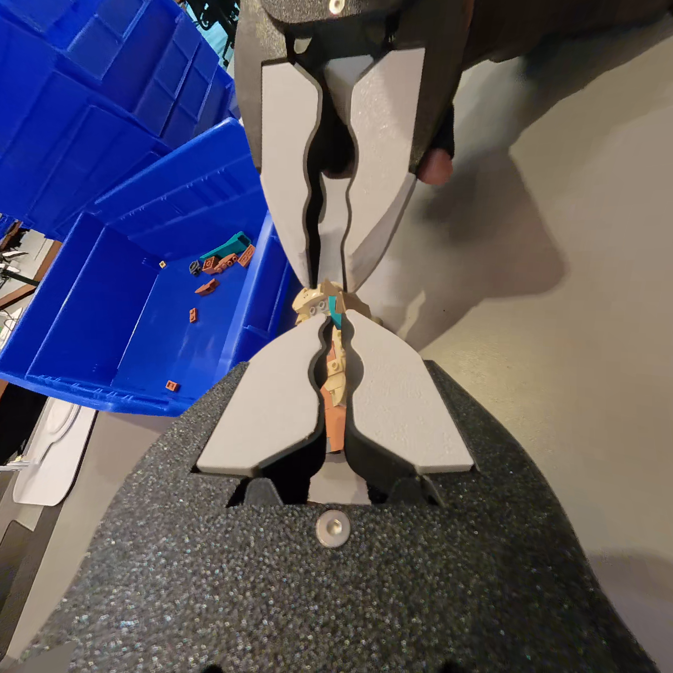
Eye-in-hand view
The spot at (391, 90) and the spot at (636, 272): which of them is farther from the lens?
[1] the spot at (391, 90)
[2] the spot at (636, 272)
[2] the spot at (636, 272)
how much further is the spot at (330, 432) than the spot at (397, 210) from the cam
[1] 4.7 centimetres
[2] 0.7 centimetres
[3] 1.3 centimetres
[4] 2.5 centimetres
[1] 4.7 centimetres
How much distance separates the camera from the spot at (408, 322)?
[1] 19.1 centimetres
[2] 9.2 centimetres
[3] 4.4 centimetres
[1] 19.1 centimetres
Depth reading at the spot at (425, 439)?
[1] 7.0 centimetres
[2] 3.8 centimetres
[1] 7.0 centimetres
How far away from the viewer does the spot at (336, 30) sit?
[1] 10.9 centimetres
[2] 6.2 centimetres
[1] 10.9 centimetres
Distance from the spot at (408, 322) to the spot at (636, 272)?
[1] 16.1 centimetres
[2] 8.2 centimetres
[3] 11.5 centimetres
[4] 5.8 centimetres
[3] 11.5 centimetres
